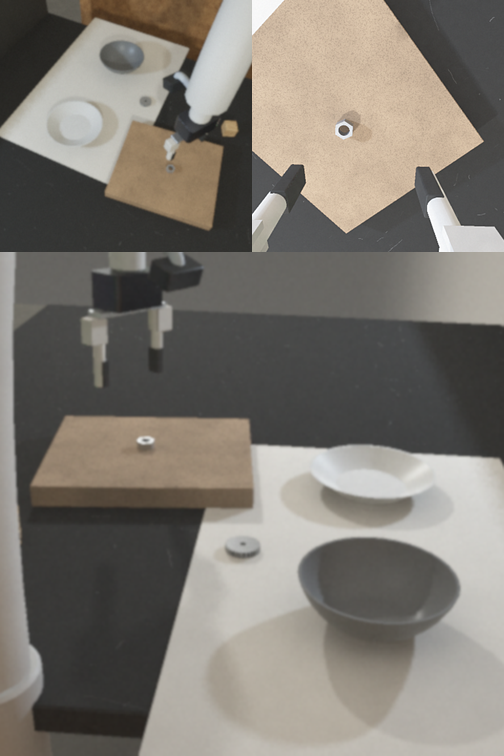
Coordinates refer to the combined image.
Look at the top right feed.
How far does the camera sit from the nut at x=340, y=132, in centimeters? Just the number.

22.8

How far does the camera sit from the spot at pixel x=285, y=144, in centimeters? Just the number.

23.4

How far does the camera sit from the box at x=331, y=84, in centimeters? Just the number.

21.4

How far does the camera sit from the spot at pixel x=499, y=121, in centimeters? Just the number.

27.0

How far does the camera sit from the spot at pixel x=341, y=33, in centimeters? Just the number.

19.8

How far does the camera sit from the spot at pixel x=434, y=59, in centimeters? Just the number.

23.9

